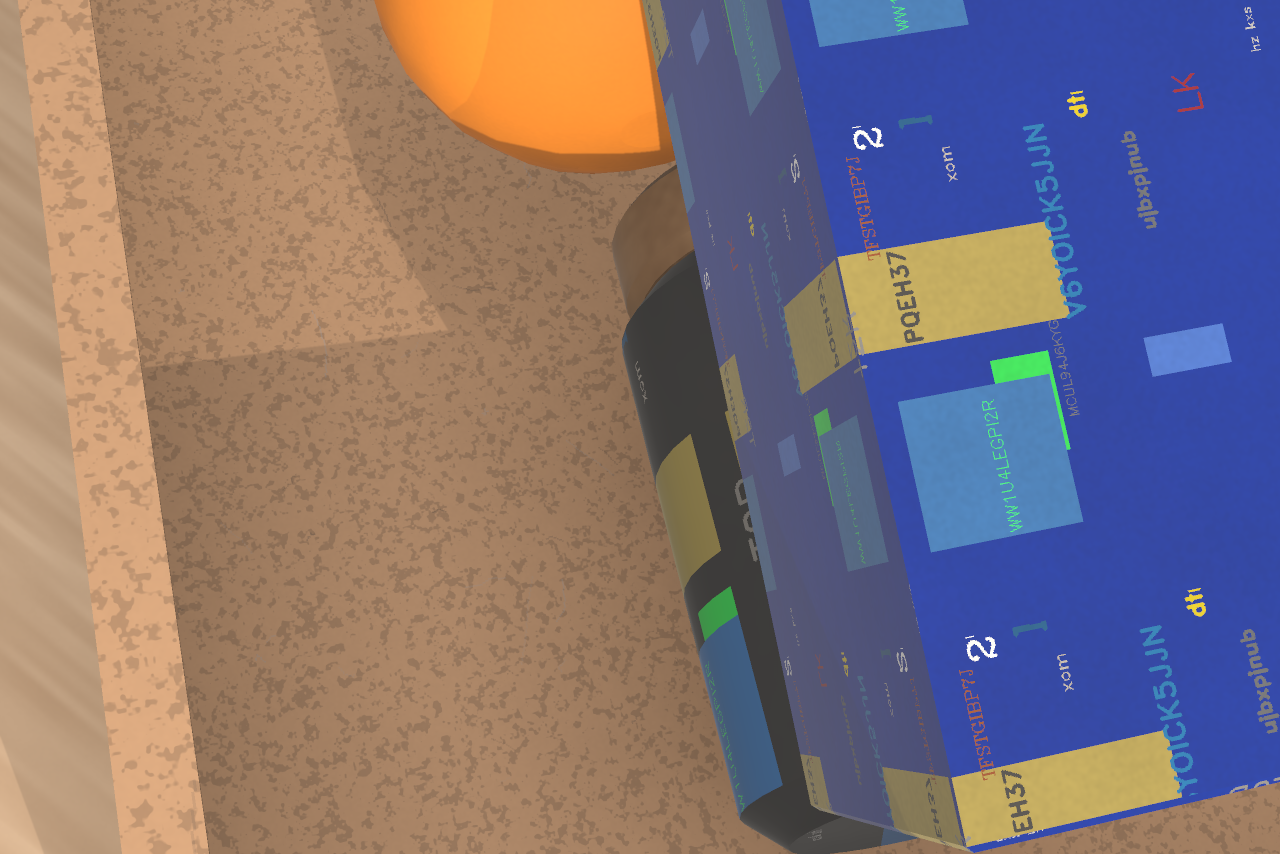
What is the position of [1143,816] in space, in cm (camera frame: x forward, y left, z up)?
(30.6, -8.5, -6.6)

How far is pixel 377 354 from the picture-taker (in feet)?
1.036

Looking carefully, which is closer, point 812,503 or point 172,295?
point 812,503

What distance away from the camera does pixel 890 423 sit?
17.4 centimetres

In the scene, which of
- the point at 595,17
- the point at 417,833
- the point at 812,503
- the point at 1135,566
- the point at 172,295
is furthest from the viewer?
the point at 172,295

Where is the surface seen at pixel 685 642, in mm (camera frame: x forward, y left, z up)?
(304, -8, -36)

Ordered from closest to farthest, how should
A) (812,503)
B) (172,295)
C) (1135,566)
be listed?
(1135,566) < (812,503) < (172,295)

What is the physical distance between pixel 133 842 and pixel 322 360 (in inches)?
6.28

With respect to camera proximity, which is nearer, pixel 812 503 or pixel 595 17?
pixel 812 503

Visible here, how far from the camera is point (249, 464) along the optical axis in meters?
0.303

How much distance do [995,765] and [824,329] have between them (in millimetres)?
47

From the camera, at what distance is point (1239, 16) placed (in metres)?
0.185

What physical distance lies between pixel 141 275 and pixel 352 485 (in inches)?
2.10

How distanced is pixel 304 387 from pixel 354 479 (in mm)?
19

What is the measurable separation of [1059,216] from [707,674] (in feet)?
0.377

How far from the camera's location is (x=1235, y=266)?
0.181 m

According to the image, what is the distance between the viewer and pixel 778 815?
0.848 feet

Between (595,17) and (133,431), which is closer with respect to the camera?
(133,431)

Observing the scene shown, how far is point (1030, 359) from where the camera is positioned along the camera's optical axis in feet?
0.579

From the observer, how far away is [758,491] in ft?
0.744

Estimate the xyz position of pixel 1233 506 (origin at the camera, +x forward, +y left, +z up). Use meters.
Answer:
(0.177, -0.058, -0.008)

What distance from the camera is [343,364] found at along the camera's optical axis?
31.4 centimetres

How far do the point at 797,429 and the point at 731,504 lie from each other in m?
0.063
